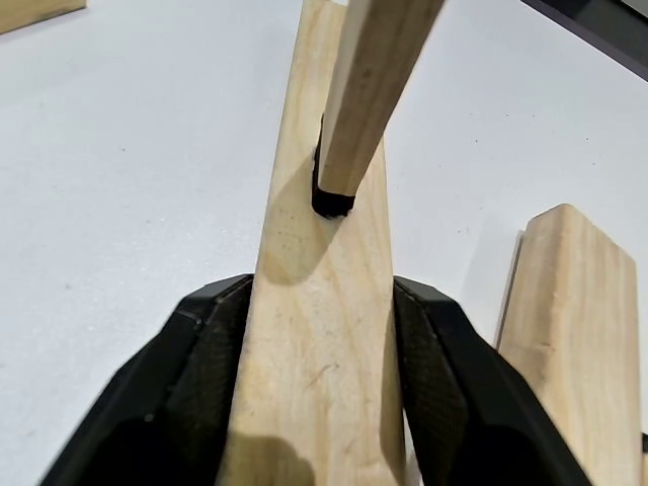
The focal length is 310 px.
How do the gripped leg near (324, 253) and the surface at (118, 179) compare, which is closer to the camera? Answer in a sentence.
It looks like the gripped leg near (324, 253) is nearer.

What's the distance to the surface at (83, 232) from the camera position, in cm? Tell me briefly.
10.6 cm or so.

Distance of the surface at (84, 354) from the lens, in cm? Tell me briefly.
9.1 cm, roughly.

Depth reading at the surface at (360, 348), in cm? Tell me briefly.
8.0 cm.

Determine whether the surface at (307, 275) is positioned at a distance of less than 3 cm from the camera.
nope

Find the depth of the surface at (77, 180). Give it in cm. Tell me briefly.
11.3 cm.

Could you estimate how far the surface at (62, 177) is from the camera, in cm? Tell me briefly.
Around 11.2 cm.

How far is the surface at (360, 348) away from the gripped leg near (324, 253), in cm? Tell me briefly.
Best guess: 2.8 cm.

